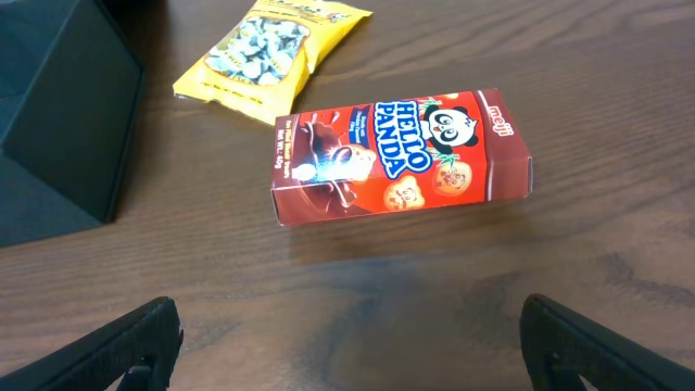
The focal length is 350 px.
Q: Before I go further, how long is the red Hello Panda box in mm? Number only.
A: 137
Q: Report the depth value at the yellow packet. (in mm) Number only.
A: 279
